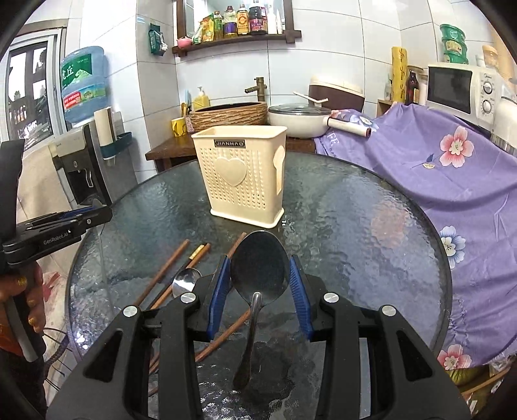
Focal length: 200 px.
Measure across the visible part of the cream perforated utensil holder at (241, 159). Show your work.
Actual span ≈ 17.0 cm
Edge pixels: (236, 220), (239, 125)
Span in pixels = √((239 - 236)² + (220 - 125)²) = 95 px
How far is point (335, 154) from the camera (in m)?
0.736
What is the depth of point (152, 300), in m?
0.222
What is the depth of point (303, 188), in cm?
44.6
